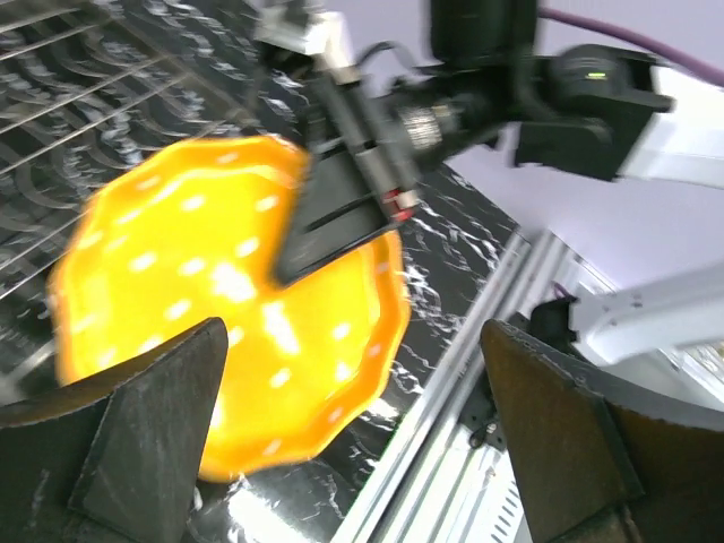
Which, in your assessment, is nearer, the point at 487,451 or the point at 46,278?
the point at 46,278

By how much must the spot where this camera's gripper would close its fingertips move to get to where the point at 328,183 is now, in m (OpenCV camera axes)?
(-0.018, -0.071, 0.098)

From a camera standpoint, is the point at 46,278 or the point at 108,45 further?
the point at 108,45

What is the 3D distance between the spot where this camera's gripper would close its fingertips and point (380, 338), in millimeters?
132

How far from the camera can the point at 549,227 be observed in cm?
77.8

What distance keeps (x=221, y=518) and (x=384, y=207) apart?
1.071ft

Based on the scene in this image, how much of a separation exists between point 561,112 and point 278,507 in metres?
0.406

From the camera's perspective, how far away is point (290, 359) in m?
0.271

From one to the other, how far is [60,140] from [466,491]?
620 millimetres

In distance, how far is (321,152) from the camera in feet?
0.801

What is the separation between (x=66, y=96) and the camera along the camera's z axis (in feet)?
1.791

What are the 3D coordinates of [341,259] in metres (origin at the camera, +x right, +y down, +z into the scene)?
(-0.014, -0.010, 0.280)

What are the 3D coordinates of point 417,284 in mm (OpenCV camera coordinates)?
(75, 12, 612)

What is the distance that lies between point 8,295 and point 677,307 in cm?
61.6

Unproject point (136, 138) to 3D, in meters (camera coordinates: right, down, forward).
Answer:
(-0.288, -0.174, 0.555)

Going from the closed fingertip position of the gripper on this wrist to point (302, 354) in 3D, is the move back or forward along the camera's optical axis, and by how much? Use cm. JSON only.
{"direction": "forward", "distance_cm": 12.4}

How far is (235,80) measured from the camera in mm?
671

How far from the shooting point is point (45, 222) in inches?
18.22

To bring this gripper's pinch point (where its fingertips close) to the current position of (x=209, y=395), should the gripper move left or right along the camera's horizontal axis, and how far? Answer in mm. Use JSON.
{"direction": "left", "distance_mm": 44}

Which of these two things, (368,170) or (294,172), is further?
(294,172)

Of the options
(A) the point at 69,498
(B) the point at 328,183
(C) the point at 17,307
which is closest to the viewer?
(A) the point at 69,498

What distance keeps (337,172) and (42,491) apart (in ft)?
0.682

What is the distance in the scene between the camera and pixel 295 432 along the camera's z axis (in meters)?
0.261

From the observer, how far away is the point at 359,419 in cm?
48.8

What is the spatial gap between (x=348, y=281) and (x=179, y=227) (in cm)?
10.7

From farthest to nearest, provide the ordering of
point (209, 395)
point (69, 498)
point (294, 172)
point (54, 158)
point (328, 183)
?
point (54, 158), point (294, 172), point (328, 183), point (209, 395), point (69, 498)

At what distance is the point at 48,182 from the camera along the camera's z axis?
1.588 ft
